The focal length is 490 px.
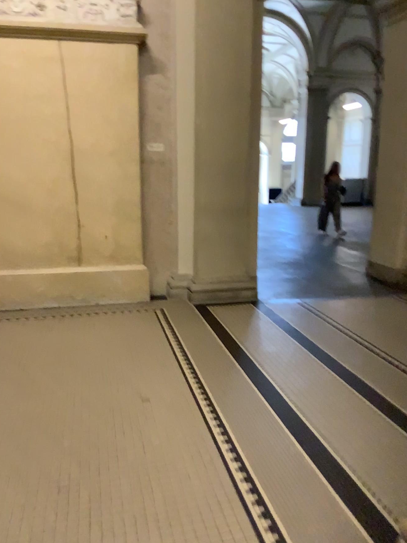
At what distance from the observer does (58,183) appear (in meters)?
4.78

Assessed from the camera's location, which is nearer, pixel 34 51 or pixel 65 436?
pixel 65 436

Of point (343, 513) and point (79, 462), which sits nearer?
point (343, 513)

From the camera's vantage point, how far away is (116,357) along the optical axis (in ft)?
12.0

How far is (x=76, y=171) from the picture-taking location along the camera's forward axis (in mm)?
4798

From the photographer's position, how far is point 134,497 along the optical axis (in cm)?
211

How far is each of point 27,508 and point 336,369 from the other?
7.24ft

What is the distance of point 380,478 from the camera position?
2.23m

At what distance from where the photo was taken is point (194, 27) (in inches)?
184

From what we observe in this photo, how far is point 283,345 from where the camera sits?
3.90 metres

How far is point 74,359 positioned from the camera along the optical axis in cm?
361

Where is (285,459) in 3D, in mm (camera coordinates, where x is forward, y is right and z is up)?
(2385, 399, -916)

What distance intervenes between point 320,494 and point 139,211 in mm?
3473

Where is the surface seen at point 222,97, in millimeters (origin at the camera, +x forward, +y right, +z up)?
(4830, 191, 1718)

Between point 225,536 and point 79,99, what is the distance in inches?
160

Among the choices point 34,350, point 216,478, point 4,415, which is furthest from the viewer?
point 34,350

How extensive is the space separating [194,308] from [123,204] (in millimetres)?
1281

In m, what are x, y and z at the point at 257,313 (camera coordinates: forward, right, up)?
(4.75, 0.53, -0.41)

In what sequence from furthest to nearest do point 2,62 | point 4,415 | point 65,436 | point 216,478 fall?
point 2,62, point 4,415, point 65,436, point 216,478

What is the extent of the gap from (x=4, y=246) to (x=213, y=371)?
8.58 feet

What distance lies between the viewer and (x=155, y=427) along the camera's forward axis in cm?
267

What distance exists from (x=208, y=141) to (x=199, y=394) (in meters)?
2.78

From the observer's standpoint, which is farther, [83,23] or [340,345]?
[83,23]
